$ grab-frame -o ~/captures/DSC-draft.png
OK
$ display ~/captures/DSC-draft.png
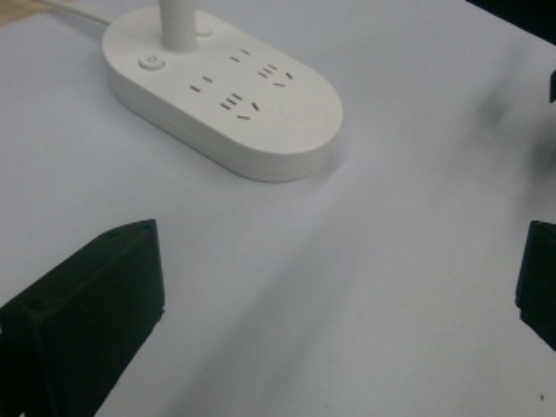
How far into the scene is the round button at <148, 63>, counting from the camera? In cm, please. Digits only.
25.4

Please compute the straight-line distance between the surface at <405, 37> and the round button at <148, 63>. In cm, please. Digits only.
27.5

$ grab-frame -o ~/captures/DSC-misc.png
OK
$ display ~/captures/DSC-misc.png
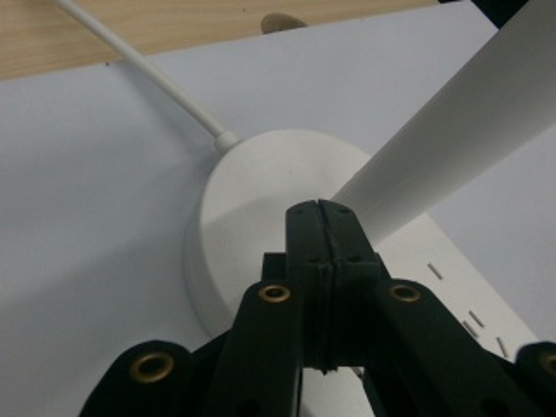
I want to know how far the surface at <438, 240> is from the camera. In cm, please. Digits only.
16.1

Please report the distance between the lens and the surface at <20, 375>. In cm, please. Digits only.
11.1

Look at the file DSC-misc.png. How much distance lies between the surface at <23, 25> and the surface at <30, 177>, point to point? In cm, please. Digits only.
10.6

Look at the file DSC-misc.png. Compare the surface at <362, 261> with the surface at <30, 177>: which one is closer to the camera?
surface at <362, 261>

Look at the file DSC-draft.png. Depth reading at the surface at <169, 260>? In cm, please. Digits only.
21.9

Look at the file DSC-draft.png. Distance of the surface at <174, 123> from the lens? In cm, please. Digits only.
25.4

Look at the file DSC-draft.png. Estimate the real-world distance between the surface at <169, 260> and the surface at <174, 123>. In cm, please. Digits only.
9.2

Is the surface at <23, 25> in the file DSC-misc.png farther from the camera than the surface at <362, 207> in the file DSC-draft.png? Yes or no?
No.

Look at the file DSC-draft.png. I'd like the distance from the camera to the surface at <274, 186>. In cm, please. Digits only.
25.8

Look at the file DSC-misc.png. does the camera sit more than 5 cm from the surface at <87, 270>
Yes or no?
Yes.

